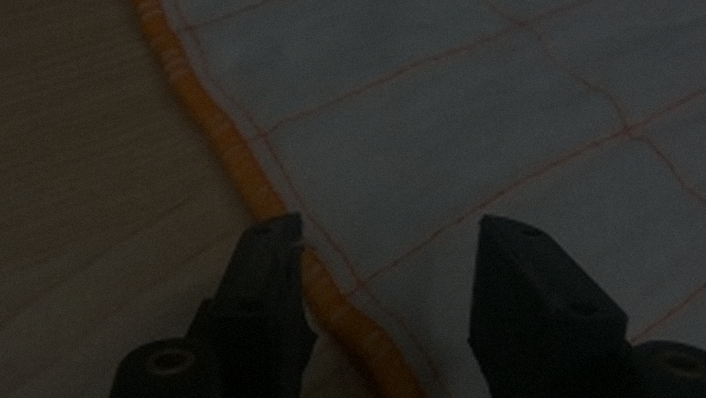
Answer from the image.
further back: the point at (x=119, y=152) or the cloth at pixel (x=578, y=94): The cloth at pixel (x=578, y=94)
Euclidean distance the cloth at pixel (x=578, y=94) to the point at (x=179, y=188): 11 cm
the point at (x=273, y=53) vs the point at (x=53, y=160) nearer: The point at (x=53, y=160)
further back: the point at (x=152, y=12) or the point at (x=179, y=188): The point at (x=152, y=12)
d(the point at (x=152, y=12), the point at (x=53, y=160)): 5 cm
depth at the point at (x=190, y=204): 14 cm
